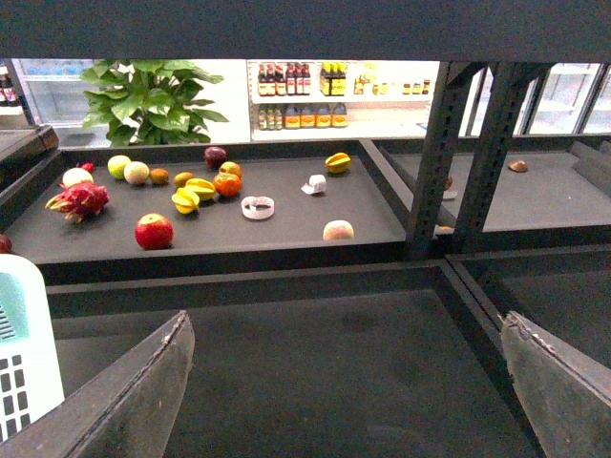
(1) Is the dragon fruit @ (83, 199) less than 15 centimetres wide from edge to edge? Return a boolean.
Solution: true
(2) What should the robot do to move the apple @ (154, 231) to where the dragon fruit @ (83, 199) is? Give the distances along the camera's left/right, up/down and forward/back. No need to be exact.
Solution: left: 25 centimetres, up: 9 centimetres, forward: 11 centimetres
